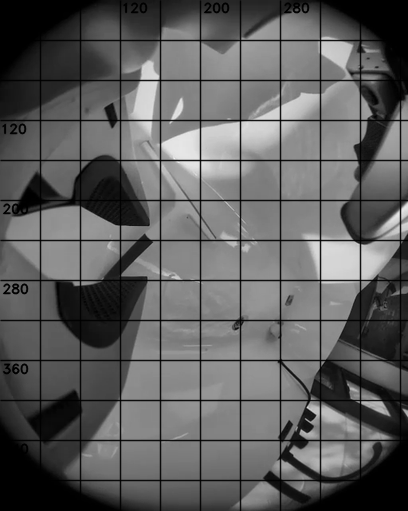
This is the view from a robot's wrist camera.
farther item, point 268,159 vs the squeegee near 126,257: squeegee near 126,257
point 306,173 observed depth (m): 0.149
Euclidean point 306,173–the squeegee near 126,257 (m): 0.372
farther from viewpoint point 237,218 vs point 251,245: point 251,245
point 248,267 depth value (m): 0.401
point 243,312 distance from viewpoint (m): 0.444
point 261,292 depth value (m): 0.485
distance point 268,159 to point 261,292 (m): 0.484
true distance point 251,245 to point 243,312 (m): 0.270
